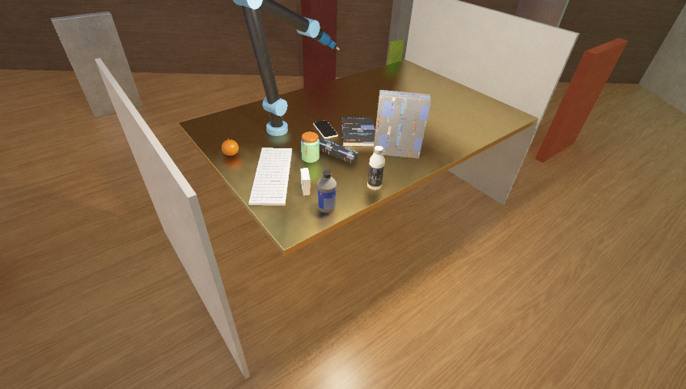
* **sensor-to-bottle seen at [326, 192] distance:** 4.1 feet.
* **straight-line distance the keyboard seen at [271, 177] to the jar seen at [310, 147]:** 0.7 feet.
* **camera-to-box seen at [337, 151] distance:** 5.1 feet.
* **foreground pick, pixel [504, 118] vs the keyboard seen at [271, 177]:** The keyboard seen at [271, 177].
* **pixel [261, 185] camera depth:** 4.5 feet.
